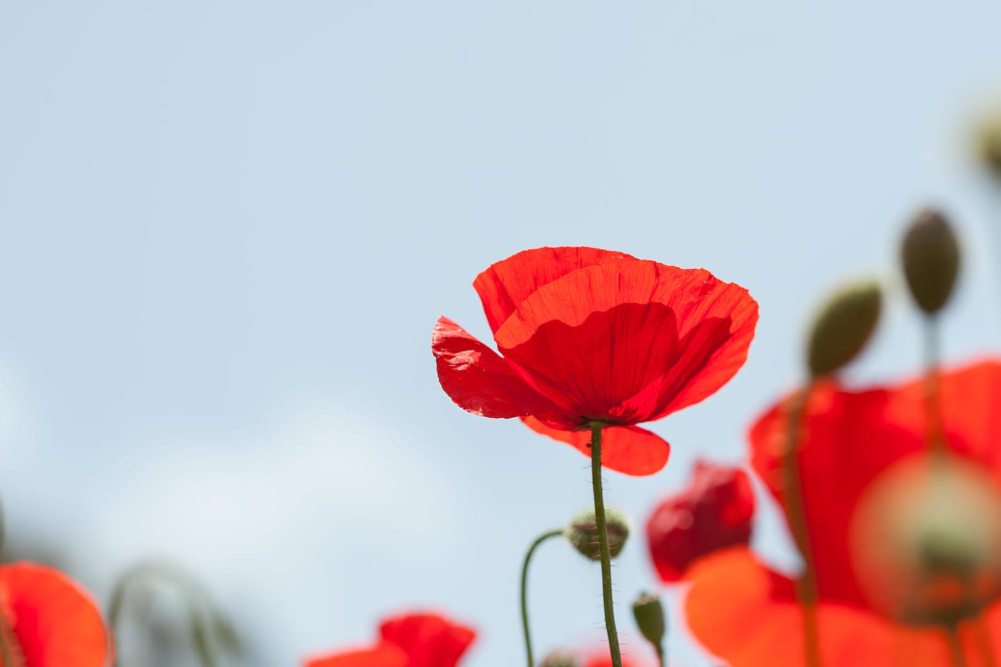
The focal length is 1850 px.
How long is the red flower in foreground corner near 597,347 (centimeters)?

It's 7.5cm long.

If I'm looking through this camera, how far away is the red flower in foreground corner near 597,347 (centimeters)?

That's 43.1cm.

